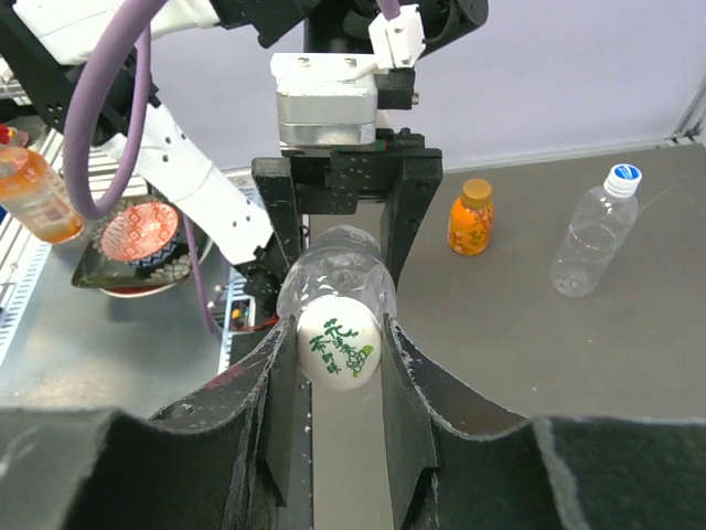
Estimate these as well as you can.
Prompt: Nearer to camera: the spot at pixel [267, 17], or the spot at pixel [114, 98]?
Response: The spot at pixel [267, 17].

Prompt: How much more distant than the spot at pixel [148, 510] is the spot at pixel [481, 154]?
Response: 82.0 centimeters.

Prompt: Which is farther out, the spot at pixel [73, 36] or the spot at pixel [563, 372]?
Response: The spot at pixel [563, 372].

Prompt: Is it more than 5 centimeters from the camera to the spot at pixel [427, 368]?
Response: Yes.

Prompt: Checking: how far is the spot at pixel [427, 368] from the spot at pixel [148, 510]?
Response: 7.6 centimeters.

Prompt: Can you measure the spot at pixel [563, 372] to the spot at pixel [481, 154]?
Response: 46.8 centimeters.

